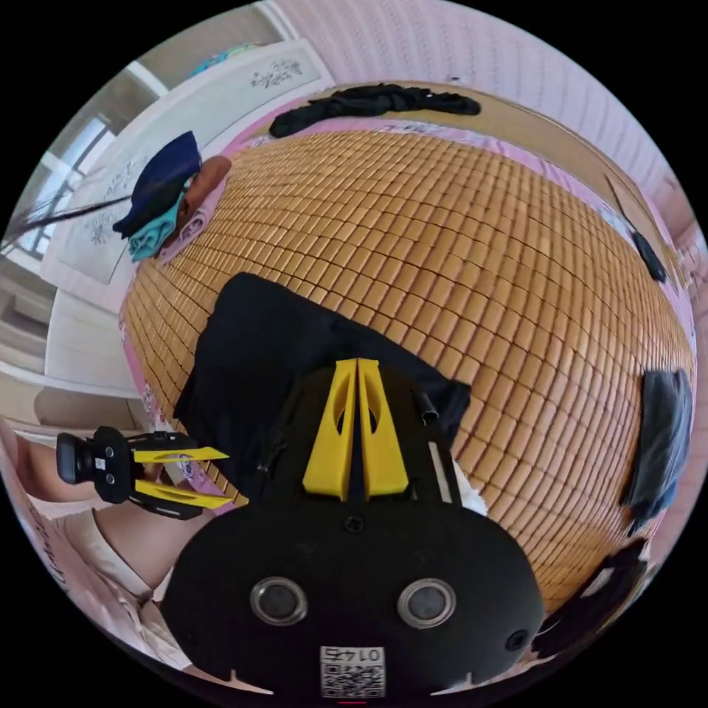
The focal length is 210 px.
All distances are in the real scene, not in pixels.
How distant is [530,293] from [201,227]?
809 millimetres

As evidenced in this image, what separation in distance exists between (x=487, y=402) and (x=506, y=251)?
0.241 metres

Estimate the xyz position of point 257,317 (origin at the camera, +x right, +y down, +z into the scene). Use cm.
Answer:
(-16.2, -6.8, 31.7)

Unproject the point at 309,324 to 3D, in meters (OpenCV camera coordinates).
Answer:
(-0.066, -0.050, 0.293)

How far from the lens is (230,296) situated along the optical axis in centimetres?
34.1

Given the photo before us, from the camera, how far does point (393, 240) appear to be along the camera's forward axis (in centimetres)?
30.0

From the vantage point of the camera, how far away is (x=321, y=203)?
0.356 metres

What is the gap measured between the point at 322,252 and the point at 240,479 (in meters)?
0.412

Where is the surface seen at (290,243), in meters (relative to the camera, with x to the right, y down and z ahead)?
(-0.122, -0.221, 0.349)

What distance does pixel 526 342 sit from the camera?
0.749 feet

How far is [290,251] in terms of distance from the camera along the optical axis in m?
0.344

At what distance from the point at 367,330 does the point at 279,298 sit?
15.6 cm

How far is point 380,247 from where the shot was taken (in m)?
0.303

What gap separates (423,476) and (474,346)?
23.8 cm

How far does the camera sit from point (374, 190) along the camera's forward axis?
330mm

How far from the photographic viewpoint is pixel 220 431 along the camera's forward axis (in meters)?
0.299

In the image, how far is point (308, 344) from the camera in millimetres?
285

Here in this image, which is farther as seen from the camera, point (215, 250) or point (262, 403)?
point (215, 250)

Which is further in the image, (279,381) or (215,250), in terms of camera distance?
(215,250)

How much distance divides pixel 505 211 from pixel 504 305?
0.206 m

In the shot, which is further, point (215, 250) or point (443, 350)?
point (215, 250)
